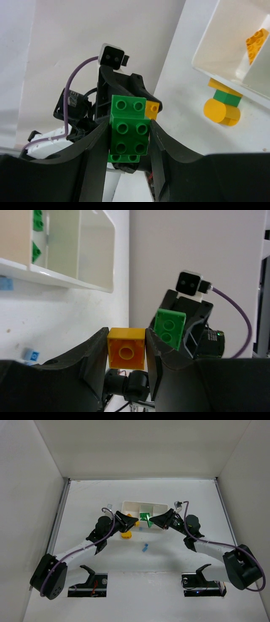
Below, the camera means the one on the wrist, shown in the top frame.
[INFO] camera depth of the green brick at (128, 126): 5.3 inches
[INFO] camera distance difference the spot at (134, 13) vs the spot at (22, 155): 9.2 inches
[INFO] distance the spot at (39, 11) to the green brick at (128, 126): 28.0 inches
[INFO] depth order the wall at (84, 34) vs the spot at (51, 137) - farther: The wall at (84, 34)
[INFO] distant one of the spot at (260, 62), the spot at (39, 11): The spot at (39, 11)
[INFO] depth to the spot at (56, 45): 26.7 inches
